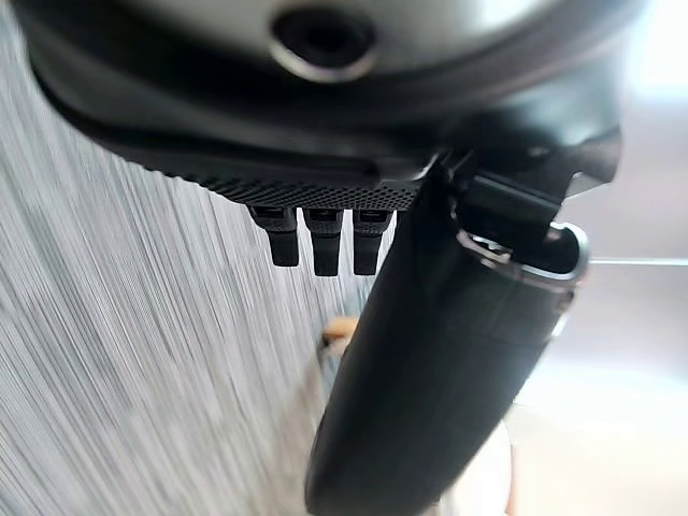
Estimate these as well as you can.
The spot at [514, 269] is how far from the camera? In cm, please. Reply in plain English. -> It's about 6.4 cm away.
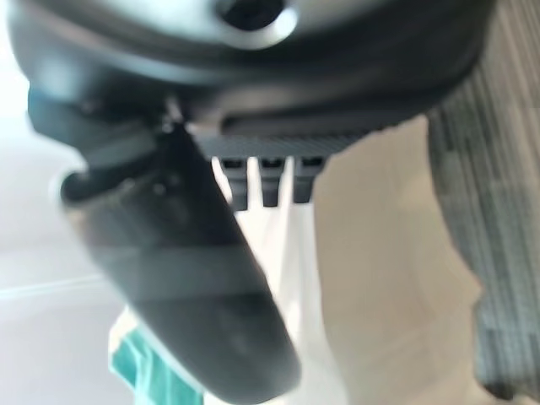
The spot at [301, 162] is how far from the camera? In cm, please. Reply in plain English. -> It's about 10.9 cm away.
